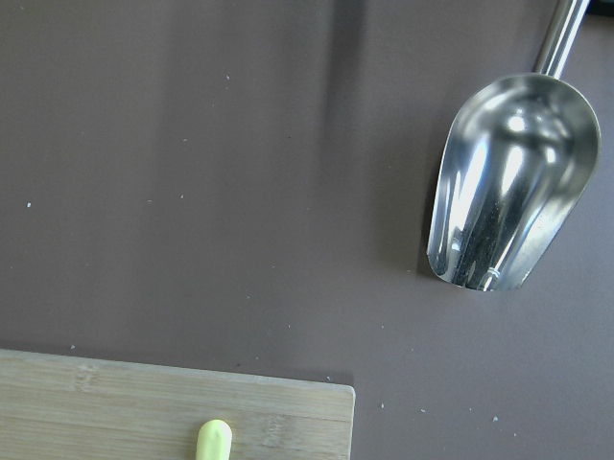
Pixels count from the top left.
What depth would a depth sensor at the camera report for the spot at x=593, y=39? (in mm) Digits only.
333
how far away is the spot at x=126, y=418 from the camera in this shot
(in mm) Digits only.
303
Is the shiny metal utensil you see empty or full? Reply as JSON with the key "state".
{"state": "empty"}
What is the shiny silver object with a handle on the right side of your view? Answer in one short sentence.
It is a metal scoop.
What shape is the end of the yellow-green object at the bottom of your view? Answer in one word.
Rounded
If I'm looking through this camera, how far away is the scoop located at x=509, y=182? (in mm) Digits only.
305
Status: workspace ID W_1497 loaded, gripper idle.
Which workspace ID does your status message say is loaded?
W_1497
